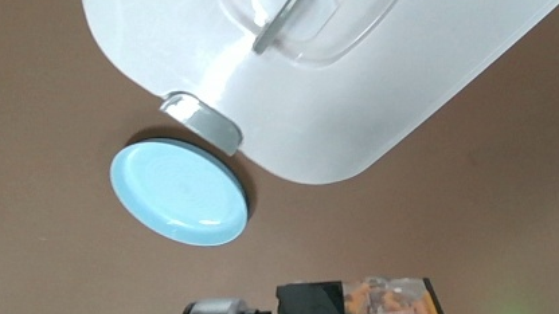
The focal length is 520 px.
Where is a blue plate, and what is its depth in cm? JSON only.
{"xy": [171, 184], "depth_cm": 68.3}
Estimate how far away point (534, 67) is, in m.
0.481
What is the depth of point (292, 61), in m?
0.349
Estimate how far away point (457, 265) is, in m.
0.685
